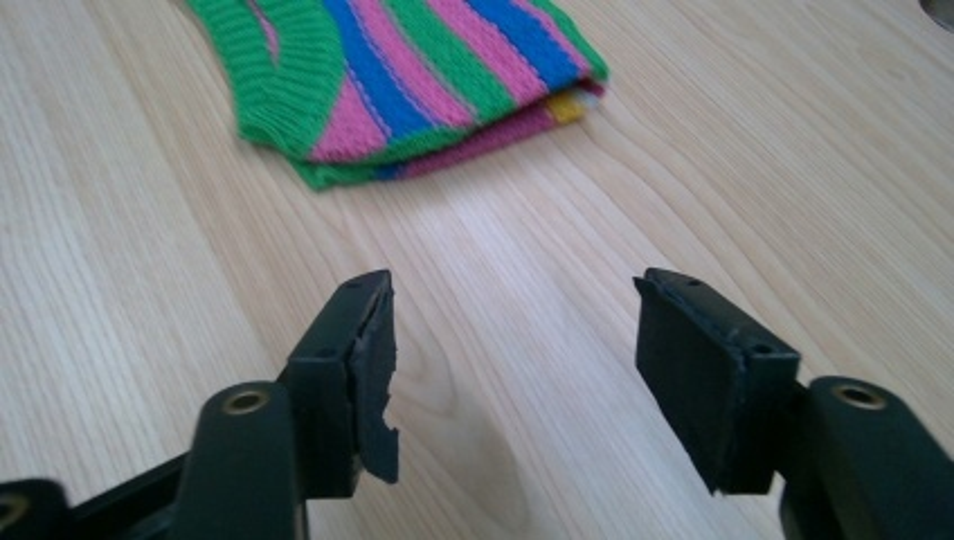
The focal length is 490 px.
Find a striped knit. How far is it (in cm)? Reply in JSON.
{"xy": [385, 86], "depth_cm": 17.4}
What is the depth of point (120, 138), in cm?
16.4
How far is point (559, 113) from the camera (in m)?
0.20
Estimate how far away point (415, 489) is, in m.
0.13
